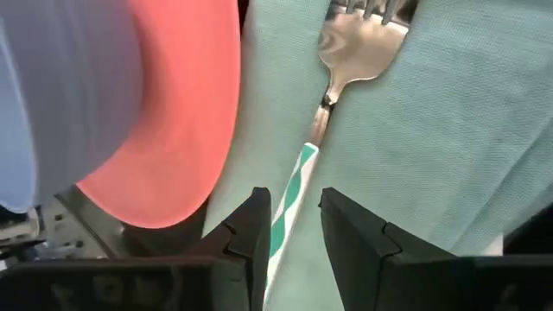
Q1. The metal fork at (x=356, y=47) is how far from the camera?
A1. about 94 mm

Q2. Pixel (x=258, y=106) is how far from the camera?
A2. about 126 mm

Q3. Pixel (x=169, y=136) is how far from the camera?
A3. about 163 mm

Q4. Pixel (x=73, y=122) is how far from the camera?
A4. about 107 mm

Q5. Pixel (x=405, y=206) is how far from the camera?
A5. about 103 mm

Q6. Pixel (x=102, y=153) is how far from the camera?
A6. about 134 mm

